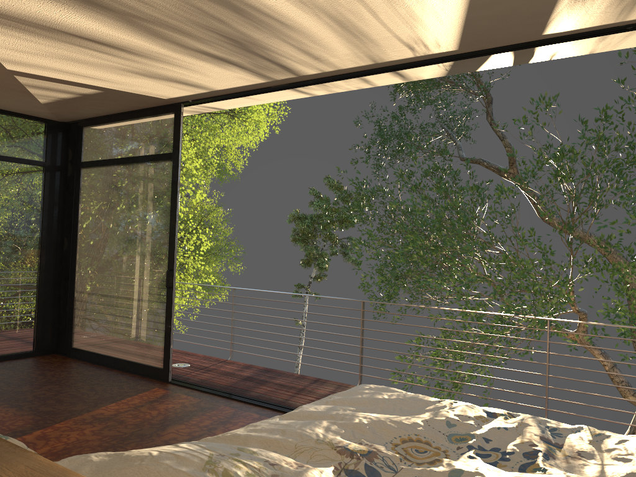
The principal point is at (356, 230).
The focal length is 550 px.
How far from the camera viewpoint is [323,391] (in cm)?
470

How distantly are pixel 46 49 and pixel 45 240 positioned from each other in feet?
11.6

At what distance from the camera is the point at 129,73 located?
3557mm

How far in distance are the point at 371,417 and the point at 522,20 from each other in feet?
6.65

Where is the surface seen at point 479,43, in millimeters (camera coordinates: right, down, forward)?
(718, -1084, 3190)

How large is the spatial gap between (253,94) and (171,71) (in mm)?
1031

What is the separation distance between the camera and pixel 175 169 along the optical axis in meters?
4.91

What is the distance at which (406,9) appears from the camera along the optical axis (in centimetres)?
245

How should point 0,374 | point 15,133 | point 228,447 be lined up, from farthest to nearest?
1. point 15,133
2. point 0,374
3. point 228,447

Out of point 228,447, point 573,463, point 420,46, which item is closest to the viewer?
point 228,447

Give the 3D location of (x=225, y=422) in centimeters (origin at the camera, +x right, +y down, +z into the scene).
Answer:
(-92, 134, 383)

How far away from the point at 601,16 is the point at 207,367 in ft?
14.9

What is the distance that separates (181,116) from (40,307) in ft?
8.71

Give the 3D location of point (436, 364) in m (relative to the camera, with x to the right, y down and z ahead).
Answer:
(1.27, 2.12, 8.65)

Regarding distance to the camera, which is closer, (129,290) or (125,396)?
(125,396)

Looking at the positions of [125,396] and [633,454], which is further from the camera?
[125,396]

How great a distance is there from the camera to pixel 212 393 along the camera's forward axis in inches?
178

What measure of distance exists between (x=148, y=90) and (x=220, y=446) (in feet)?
11.0

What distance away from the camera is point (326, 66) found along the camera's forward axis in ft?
12.0

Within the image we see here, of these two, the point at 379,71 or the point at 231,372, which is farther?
the point at 231,372

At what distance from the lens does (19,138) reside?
18.2 ft

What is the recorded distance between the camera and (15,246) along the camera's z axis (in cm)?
554

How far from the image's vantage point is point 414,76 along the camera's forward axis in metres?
4.24
